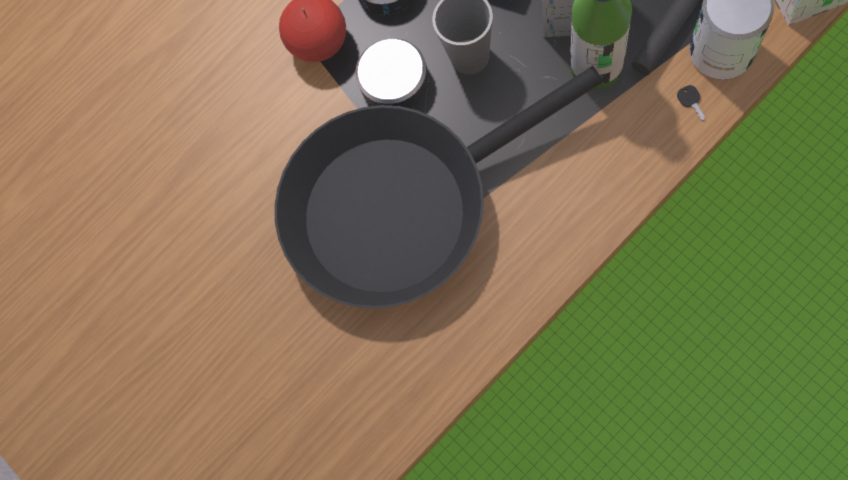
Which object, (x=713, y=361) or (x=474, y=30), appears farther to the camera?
(x=713, y=361)

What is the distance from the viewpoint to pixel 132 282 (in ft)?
3.783

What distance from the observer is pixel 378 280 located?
1.109 meters

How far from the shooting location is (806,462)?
1.714 metres

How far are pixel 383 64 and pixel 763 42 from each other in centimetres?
44.6

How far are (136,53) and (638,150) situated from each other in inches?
25.23

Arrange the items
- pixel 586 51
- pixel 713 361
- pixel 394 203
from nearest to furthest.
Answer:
pixel 586 51, pixel 394 203, pixel 713 361

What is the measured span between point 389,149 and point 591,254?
0.268 meters

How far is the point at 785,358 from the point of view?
1.764 meters

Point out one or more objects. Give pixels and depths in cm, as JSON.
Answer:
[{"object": "key", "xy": [690, 99], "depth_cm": 111.8}, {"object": "pan", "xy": [391, 199], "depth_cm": 113.3}]

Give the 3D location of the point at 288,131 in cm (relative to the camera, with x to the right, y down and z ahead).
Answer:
(-16.5, -13.2, 117.8)

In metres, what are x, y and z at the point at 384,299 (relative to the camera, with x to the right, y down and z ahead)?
(-0.044, 0.066, 1.078)

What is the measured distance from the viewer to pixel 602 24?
99.8 centimetres

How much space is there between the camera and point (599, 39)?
3.331ft

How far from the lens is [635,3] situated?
3.810ft

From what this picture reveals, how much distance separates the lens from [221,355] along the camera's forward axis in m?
1.115

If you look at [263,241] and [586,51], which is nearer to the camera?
[586,51]

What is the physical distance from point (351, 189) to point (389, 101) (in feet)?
0.370
